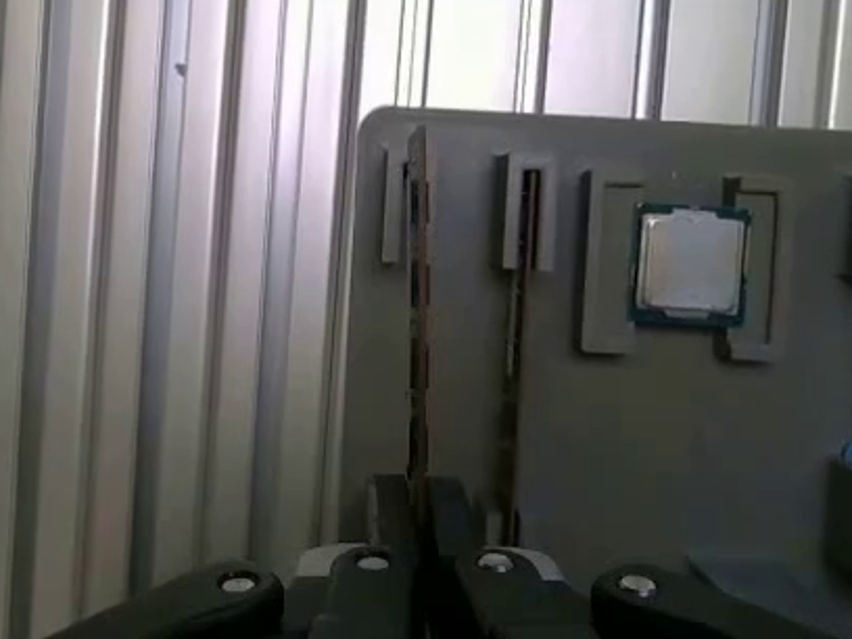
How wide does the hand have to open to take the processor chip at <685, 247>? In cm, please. 3.4
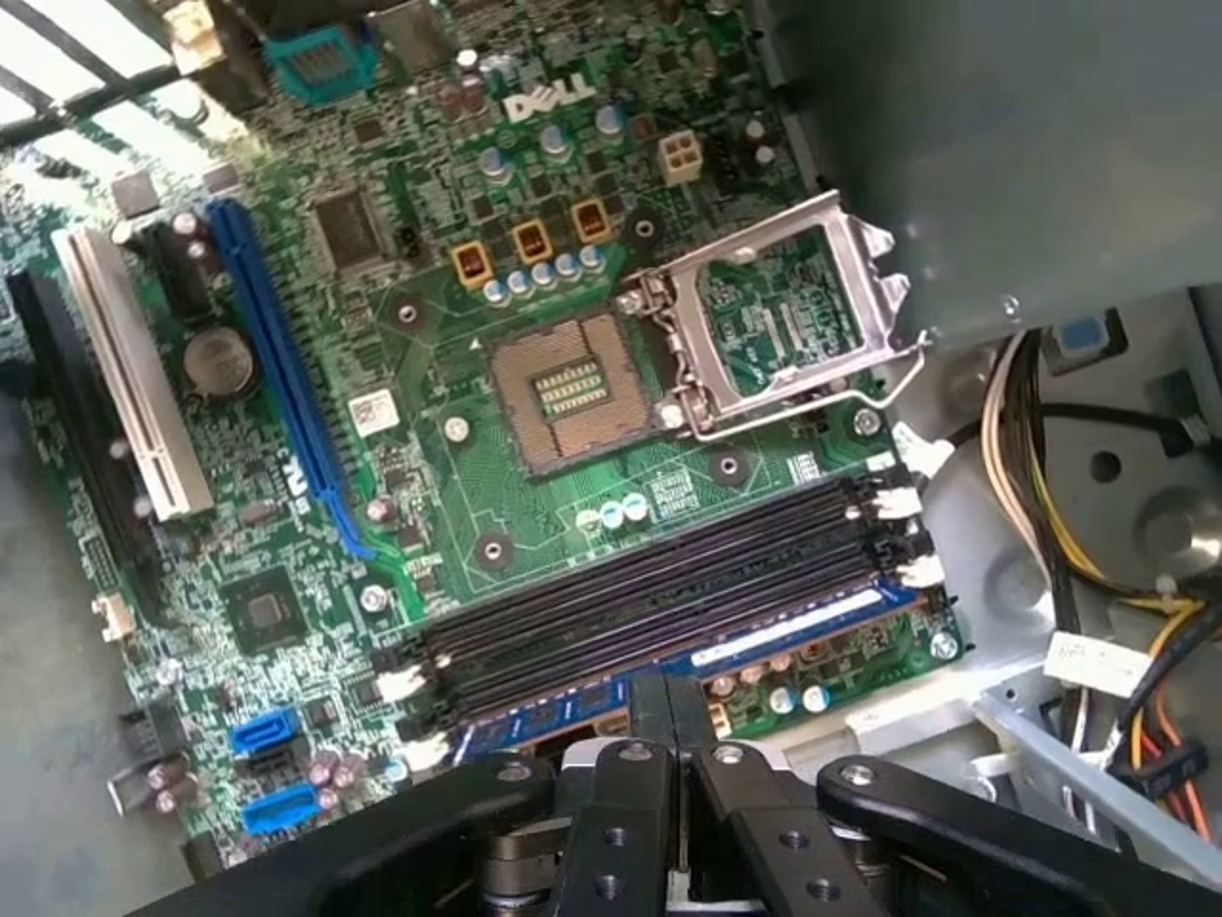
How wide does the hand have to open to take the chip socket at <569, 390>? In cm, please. 4.0
